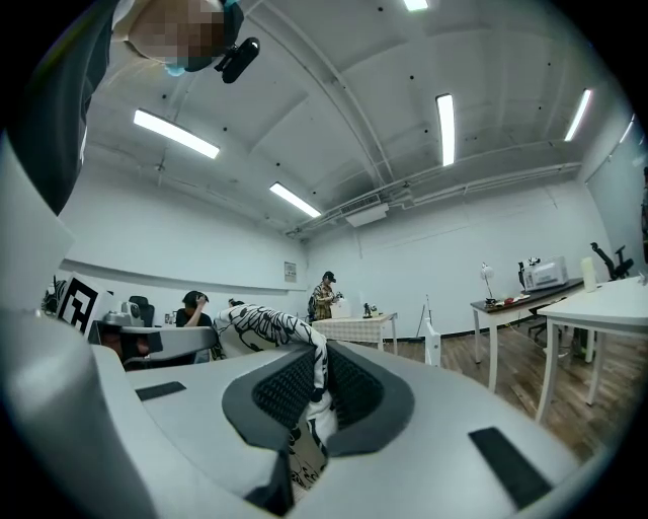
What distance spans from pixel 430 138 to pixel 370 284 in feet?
11.091

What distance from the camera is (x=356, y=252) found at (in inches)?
152.37

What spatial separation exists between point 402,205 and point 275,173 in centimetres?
264.2

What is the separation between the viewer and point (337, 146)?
7.411 feet

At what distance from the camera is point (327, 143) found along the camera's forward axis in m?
2.185

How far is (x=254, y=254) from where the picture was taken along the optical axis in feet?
10.925

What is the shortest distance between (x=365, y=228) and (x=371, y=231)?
0.646 feet

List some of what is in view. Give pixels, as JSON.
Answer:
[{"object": "cushion", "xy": [265, 326]}]

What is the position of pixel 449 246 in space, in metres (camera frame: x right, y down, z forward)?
(2.630, -0.345, 2.628)

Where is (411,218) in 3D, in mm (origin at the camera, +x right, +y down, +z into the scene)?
(2079, -1049, 3189)

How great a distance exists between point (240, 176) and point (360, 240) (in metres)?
3.099

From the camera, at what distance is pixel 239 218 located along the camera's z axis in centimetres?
315.4

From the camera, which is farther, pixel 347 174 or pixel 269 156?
pixel 347 174

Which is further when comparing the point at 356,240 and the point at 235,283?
the point at 356,240

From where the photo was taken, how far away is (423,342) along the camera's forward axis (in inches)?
98.61

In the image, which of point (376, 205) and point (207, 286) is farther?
point (376, 205)

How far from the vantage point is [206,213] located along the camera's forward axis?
8.325 ft

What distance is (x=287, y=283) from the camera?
12.990ft
